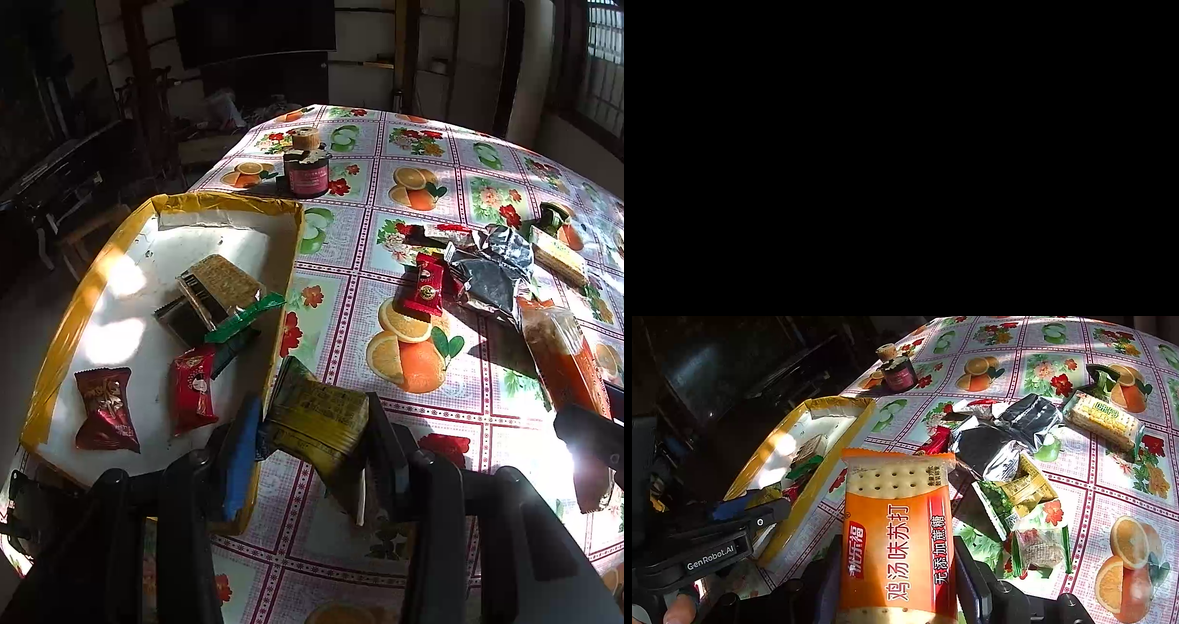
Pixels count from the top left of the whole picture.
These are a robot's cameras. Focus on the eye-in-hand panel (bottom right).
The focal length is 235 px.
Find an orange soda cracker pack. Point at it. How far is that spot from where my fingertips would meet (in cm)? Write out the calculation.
Where the fingertips would meet: pixel (897, 543), depth: about 12.9 cm
Orange soda cracker pack: pixel (897, 551), depth: about 10.2 cm
Ahead = object depth - fingertip depth = 10.2 - 12.9 = -2.7 cm
Right of the fingertips: about 0.0 cm
Down from the fingertips: about -0.4 cm
Total distance = sqrt(ahead^2 + right^2 + down^2) = sqrt((-2.7)^2 + 0.0^2 + (-0.4)^2) = 2.7 cm
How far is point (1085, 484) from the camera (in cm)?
16.6
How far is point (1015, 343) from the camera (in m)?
0.32
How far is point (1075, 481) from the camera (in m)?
0.17
